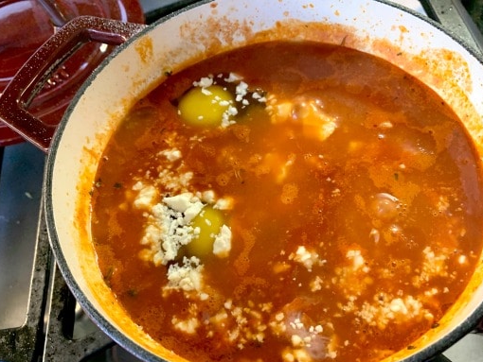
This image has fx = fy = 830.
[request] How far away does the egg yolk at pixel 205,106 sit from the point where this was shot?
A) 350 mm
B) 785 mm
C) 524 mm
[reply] C
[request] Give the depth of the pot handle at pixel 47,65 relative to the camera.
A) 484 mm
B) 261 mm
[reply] A
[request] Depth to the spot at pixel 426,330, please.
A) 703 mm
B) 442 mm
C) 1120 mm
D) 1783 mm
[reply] B
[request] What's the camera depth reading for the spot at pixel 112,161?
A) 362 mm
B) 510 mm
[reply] B
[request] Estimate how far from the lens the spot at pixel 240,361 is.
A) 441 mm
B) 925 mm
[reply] A
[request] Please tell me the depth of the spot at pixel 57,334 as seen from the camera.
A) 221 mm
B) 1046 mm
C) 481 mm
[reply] C
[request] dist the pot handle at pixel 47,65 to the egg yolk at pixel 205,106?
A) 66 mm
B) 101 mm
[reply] B
